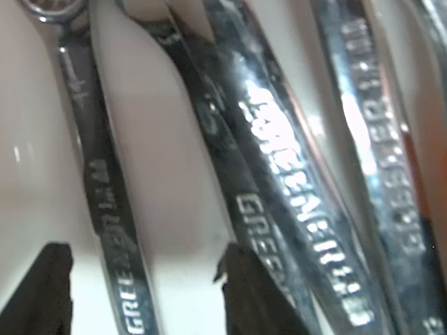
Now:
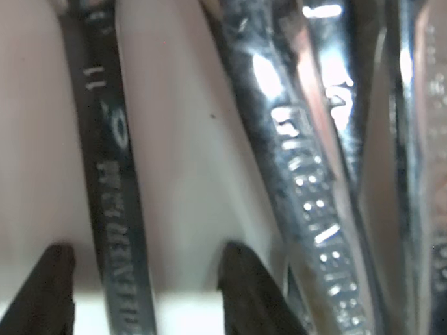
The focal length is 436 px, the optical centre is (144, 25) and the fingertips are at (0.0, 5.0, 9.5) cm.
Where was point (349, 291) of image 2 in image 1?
[339, 260]
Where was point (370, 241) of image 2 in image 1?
[350, 210]
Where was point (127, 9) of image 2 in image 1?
[102, 32]
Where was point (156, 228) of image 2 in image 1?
[155, 218]
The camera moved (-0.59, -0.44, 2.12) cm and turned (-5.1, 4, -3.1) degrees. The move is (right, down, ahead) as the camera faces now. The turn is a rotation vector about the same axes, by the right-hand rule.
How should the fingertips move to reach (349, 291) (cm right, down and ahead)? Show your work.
Match in image 1: (339, 260)
Lens distortion: small
With the camera's turn undone = (339, 260) rotated by (5.1, -4, 3.1) degrees = (285, 215)
Disparity in y = 215 − 291 = -76 px
Pixels from centre = 215 − 25 = 190 px
Depth = (focal length × move down − pixels from centre × move ahead) ÷ disparity = (436 × (-0.44) − 190 × 2.12) ÷ (-76) = (-191.84 − 402.8) ÷ (-76) = -594.64 ÷ (-76) = 7.8 cm
Right of the camera ≈ 3.7 cm
Down from the camera ≈ 4.5 cm
From the fingertips = (right, down, depth) − fingertips = (3.7, 4.5, 7.8) − (0.0, 5.0, 9.5) = (3.7, -0.5, -1.7) cm
Between the fingers? maybe
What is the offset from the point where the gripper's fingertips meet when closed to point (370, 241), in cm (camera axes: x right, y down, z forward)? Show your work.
Match in image 1: (350, 210)
Lens distortion: small
With the camera's turn undone = (350, 210) rotated by (5.1, -4, 3.1) degrees = (299, 171)
Disparity in x = 299 − 370 = -71 px
Pixels from centre = 299 − 144 = 155 px
Depth = (focal length × move right − pixels from centre × move ahead) ÷ disparity = (436 × (-0.59) − 155 × 2.12) ÷ (-71) = (-257.24 − 328.6) ÷ (-71) = -585.84 ÷ (-71) = 8.3 cm
Right of the camera ≈ 4.3 cm
Down from the camera ≈ 3.8 cm
From the fingertips = (right, down, depth) − fingertips = (4.3, 3.8, 8.3) − (0.0, 5.0, 9.5) = (4.3, -1.2, -1.2) cm
Between the fingers? maybe
